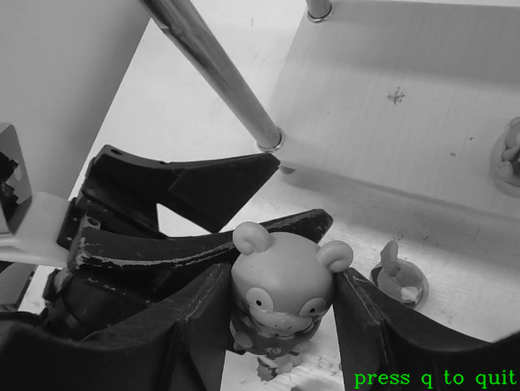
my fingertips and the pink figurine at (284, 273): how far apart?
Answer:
1.0 inches.
